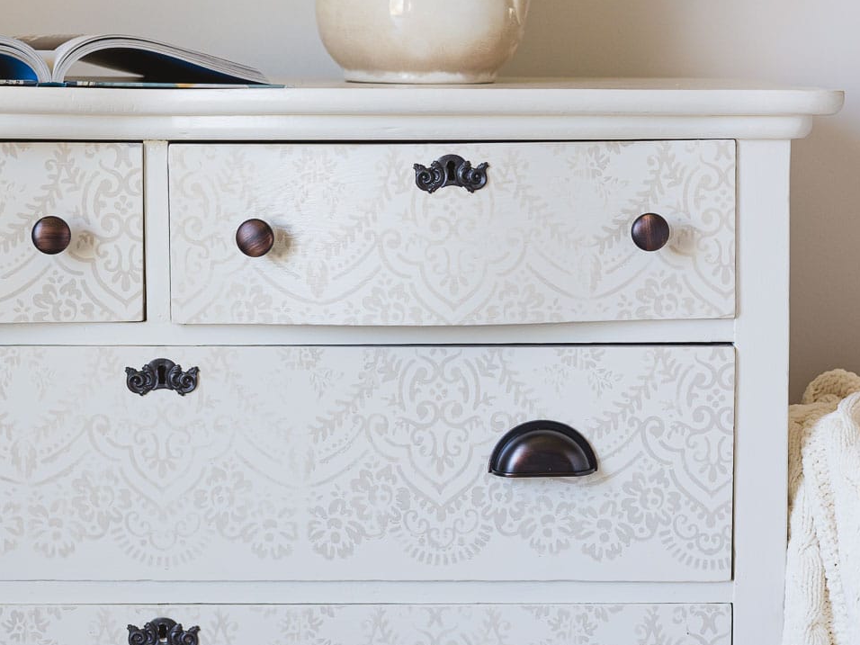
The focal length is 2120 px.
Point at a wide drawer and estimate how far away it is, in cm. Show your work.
Location: (452, 233)
Edge pixels: (174, 233), (733, 233)
Size in pixels = 733 - 174 = 559 px
True size ≈ 48.4 cm
Distance = focal length · true size / size in pixels = 2120 · 48.4 / 559 = 183.6 cm
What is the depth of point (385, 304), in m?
1.838
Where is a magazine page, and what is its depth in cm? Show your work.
Location: (146, 61)
Edge pixels: (36, 42), (265, 77)
Size in pixels = √((265 - 36)² + (77 - 42)²) = 232 px
True size ≈ 20.6 cm
Distance = focal length · true size / size in pixels = 2120 · 20.6 / 232 = 188.2 cm
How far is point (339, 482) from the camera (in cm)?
187.2
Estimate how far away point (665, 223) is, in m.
1.834
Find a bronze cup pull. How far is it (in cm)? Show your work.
Location: (542, 452)
Edge pixels: (492, 453), (593, 450)
Size in pixels = √((593 - 492)² + (453 - 450)²) = 101 px
True size ≈ 8.8 cm
Distance = focal length · true size / size in pixels = 2120 · 8.8 / 101 = 184.7 cm
